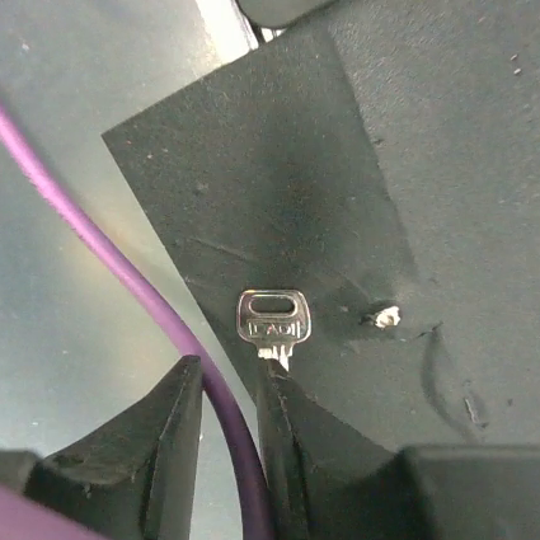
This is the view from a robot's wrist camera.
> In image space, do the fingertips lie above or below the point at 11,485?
Above
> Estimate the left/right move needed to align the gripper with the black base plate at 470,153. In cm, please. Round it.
Right: 7 centimetres
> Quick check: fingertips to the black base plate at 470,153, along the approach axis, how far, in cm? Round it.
4 centimetres
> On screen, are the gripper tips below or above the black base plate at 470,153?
Below
